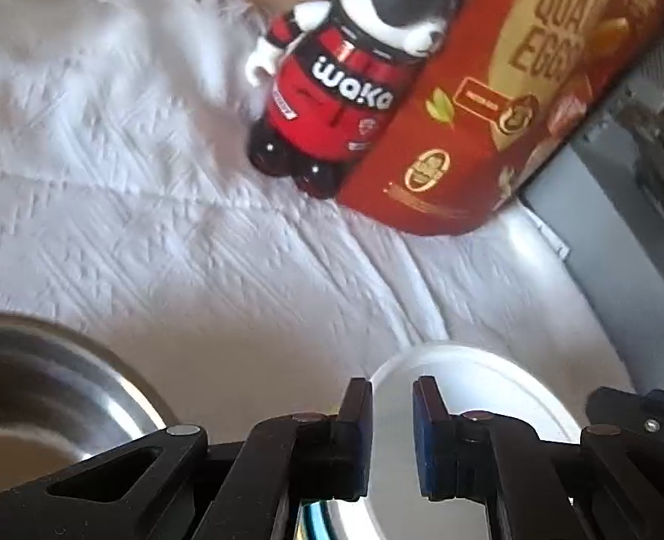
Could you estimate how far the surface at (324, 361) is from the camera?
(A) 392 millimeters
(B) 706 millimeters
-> A
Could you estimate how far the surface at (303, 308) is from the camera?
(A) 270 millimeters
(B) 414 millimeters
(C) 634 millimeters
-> B
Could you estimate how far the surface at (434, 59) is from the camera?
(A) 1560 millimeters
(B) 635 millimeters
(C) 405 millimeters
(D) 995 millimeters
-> C
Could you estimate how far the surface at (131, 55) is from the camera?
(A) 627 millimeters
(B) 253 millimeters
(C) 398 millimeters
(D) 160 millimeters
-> C
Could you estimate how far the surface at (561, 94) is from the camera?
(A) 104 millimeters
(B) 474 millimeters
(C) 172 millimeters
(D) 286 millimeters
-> B
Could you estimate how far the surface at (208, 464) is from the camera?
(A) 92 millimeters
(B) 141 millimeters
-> A
